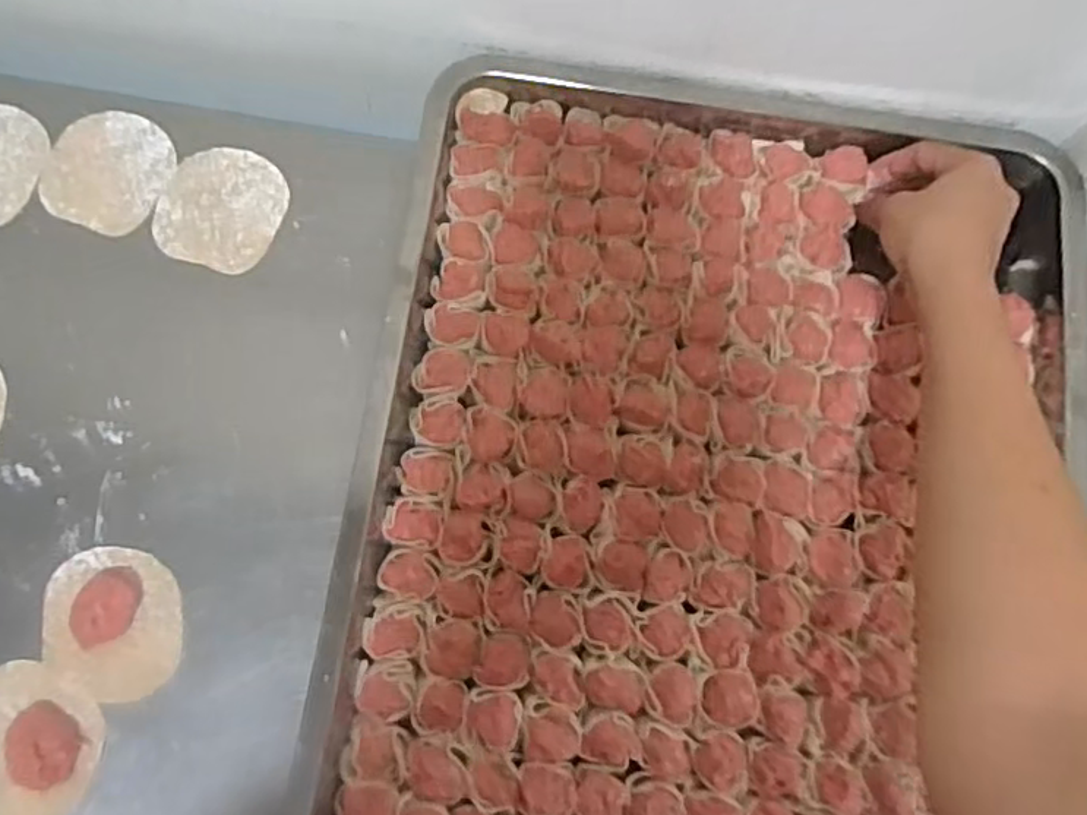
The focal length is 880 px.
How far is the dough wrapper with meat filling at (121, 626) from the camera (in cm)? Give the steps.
Edges: (112, 546), (112, 705)
Actual size ≈ 9.0 cm
Size in the image = 705 - 546 = 159 px
Depth = focal length * actual size / size in the image = 880 * 9.0 / 159 = 49.8 cm
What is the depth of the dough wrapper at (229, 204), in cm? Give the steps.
Edges: (248, 150), (195, 266)
Actual size ≈ 8.3 cm
Size in the image = sqrt((248 - 195)^2 + (266 - 150)^2) = 128 px
Depth = focal length * actual size / size in the image = 880 * 8.3 / 128 = 57.1 cm
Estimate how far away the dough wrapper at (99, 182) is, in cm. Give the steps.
Edges: (131, 113), (85, 229)
Actual size ≈ 8.3 cm
Size in the image = sqrt((131 - 85)^2 + (229 - 113)^2) = 125 px
Depth = focal length * actual size / size in the image = 880 * 8.3 / 125 = 58.4 cm
